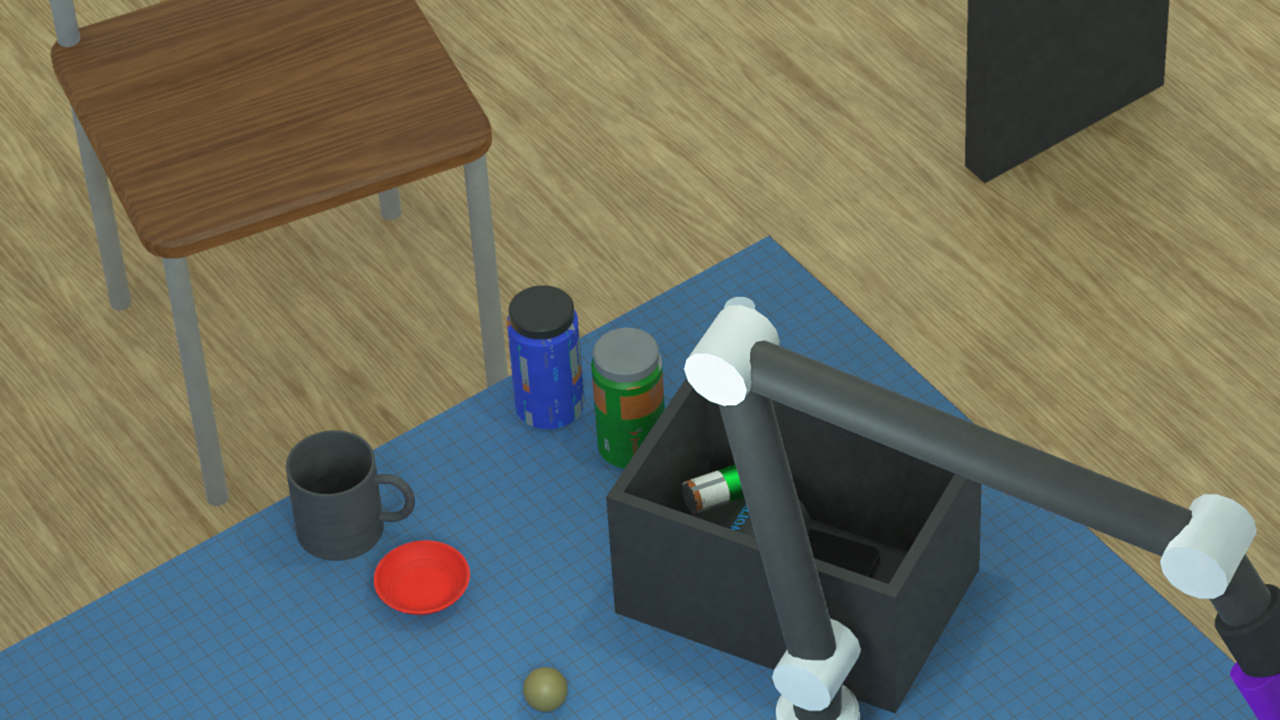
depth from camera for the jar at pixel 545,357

Along the camera's viewing axis, the jar at pixel 545,357 is 4.02m out.

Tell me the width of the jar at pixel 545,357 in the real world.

The estimated width of the jar at pixel 545,357 is 0.07m.

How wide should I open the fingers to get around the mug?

The width across the mug works out to 0.13m.

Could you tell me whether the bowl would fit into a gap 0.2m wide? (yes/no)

Yes

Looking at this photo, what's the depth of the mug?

The distance between the lens and the mug is 3.93m.

